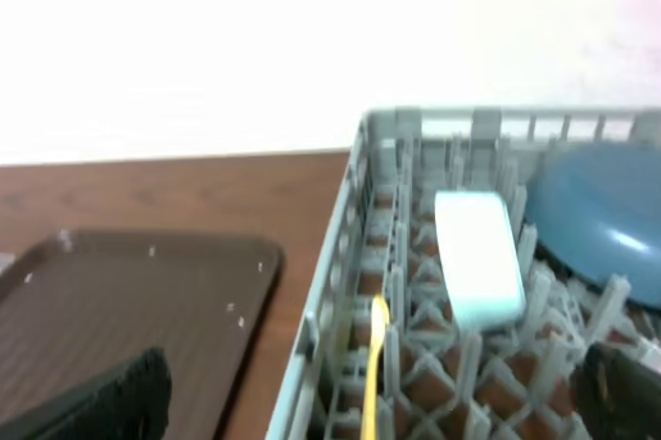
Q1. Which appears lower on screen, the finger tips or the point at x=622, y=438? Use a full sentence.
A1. In the photo, the point at x=622, y=438 appears lower than the finger tips.

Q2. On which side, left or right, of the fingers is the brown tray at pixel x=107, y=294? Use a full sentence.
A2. To center on the brown tray, the arm must translate left.

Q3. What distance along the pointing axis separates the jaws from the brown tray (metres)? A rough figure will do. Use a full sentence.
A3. The forward distance from the fingertips along the tool axis to the brown tray is 0.29 metres.

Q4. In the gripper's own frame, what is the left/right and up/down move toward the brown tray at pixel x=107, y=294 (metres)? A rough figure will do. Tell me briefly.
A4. You'd move 0.27 metres to the left and 0.17 metres down.

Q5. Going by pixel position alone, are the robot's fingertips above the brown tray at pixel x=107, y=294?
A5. No.

